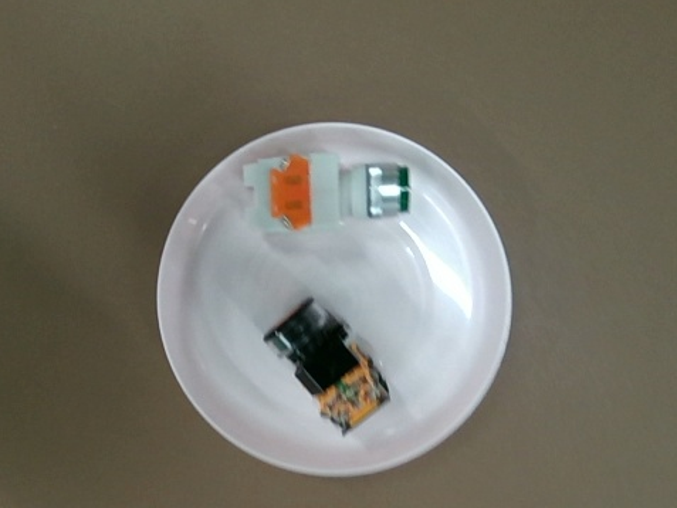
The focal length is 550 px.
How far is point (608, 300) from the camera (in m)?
0.287
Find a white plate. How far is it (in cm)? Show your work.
Location: (417, 283)
Edges: (158, 299), (510, 299)
Span in pixels = 510 - 158 = 352 px
Actual span ~ 18.5 cm
Depth = focal length * actual span / span in pixels = 550 * 18.5 / 352 = 28.9 cm
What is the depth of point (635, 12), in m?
0.263
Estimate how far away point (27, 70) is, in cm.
29.9
